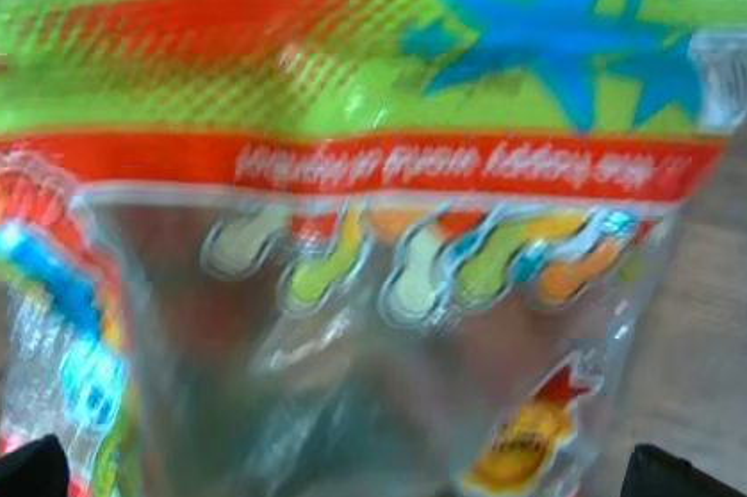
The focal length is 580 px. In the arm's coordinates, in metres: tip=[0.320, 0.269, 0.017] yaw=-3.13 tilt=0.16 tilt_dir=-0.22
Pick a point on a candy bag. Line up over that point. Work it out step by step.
Candy bag: pixel (368, 278)
Where the gripper would land: (357, 408)
Error right in the picture ≈ 0.001 m
Error up in the picture ≈ 0.026 m
Picture right, in the arm's axes = (cos(yaw), sin(yaw)) = (cos(-3.13), sin(-3.13)) = (-1.000, -0.012)
Picture up, in the arm's axes = (-sin(yaw), cos(yaw)) = (0.012, -1.000)
Move = error right × picture right + error up × picture up = 0.001 × (-1.000, -0.012) + 0.026 × (0.012, -1.000) = (-0.001, -0.026) m
Goal = tip + move = (0.320, 0.269) + (-0.001, -0.026) = (0.319, 0.243) m
Length of the move = √((-0.001)² + (-0.026)²) = 0.026 m
Already lined up (within 0.02 m)? 0.026 ≥ 0.02, so no
